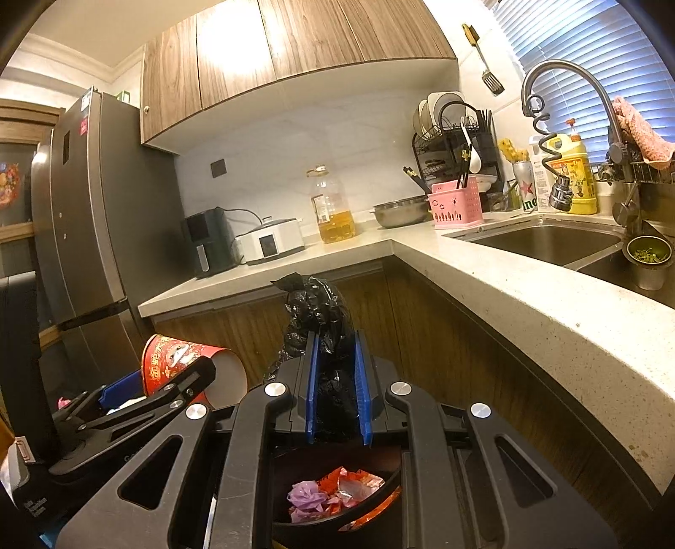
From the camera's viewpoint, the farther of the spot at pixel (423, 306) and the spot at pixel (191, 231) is the spot at pixel (191, 231).
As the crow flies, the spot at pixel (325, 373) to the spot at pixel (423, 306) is 58.6 cm.
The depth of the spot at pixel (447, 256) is 38.4 cm.
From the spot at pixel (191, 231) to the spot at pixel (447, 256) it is 111.1 cm.
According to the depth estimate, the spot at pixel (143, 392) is 16.0 cm from the camera.
